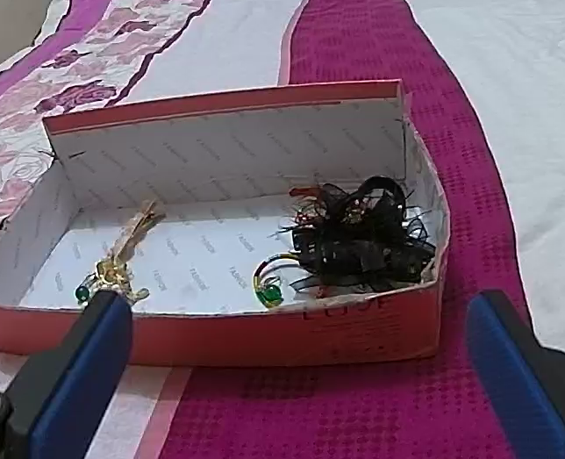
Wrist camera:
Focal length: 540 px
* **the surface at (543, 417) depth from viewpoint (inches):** 2.9
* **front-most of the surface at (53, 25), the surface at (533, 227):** surface at (533, 227)
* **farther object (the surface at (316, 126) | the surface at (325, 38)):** surface at (325, 38)
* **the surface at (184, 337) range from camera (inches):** 10.2
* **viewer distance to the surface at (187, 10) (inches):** 37.8
